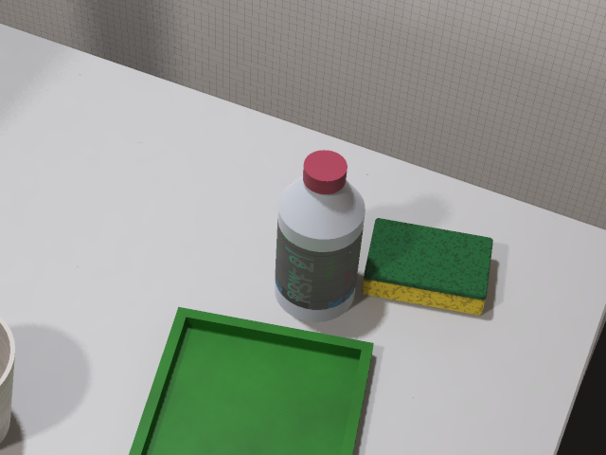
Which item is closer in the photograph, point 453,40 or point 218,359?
point 218,359

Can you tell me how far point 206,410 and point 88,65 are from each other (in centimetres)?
38.5

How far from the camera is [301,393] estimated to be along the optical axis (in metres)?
0.85

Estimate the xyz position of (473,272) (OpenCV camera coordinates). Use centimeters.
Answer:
(12.9, 3.4, 90.4)

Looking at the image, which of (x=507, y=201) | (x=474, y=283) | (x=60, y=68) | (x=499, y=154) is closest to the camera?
(x=474, y=283)

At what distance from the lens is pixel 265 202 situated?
97.6cm

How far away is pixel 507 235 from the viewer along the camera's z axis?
3.165 feet

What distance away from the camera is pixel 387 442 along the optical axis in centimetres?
83.1

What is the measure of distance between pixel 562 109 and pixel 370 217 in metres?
0.26

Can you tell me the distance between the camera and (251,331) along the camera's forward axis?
875 mm

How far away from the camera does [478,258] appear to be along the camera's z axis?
0.91m

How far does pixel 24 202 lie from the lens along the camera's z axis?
96.4 centimetres

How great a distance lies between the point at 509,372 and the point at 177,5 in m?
0.56

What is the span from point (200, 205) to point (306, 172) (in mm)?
182

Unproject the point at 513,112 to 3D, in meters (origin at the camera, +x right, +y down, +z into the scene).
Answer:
(0.201, -0.110, 1.139)

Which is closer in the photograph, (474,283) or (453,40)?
(474,283)

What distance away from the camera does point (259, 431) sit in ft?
2.72
